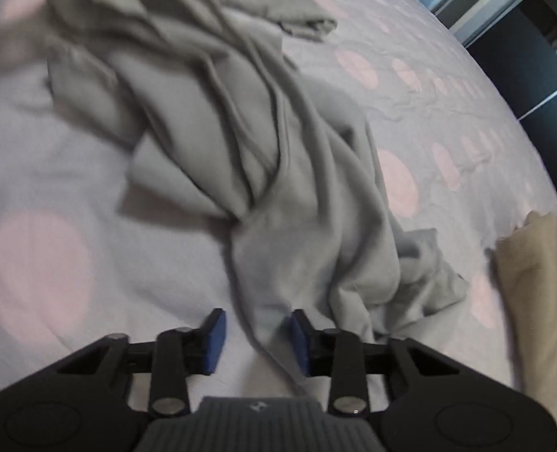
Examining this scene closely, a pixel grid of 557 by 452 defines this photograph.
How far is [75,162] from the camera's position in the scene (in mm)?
160

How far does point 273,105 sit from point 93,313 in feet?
0.482

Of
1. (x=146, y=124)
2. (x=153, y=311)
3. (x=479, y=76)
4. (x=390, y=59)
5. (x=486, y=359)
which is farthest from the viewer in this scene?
(x=479, y=76)

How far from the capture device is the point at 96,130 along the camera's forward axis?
0.574ft

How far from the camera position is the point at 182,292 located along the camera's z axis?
16.1 cm

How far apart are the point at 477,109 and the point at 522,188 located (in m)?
0.224

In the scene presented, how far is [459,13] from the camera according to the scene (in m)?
2.417

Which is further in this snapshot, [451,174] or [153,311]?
[451,174]

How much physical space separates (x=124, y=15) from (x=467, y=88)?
2.732 feet

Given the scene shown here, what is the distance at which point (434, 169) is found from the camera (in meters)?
0.342

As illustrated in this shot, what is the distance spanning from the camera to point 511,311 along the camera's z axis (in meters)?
0.313

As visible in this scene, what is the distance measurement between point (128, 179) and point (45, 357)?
115 millimetres

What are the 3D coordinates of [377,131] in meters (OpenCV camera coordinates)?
(0.108, -0.103, 0.311)

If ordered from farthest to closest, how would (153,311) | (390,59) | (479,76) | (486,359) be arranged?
(479,76)
(390,59)
(486,359)
(153,311)

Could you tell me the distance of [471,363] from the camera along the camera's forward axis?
24.9 centimetres

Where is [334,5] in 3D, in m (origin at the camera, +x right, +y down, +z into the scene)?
(0.107, -0.401, 0.446)

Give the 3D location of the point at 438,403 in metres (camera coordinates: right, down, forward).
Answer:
(0.036, 0.038, 0.052)

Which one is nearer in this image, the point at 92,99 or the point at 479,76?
the point at 92,99

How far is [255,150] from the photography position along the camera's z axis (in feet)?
0.503

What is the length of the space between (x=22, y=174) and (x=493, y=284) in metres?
0.485

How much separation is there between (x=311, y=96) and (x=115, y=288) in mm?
157

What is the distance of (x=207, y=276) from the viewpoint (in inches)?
6.73

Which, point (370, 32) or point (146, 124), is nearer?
point (146, 124)
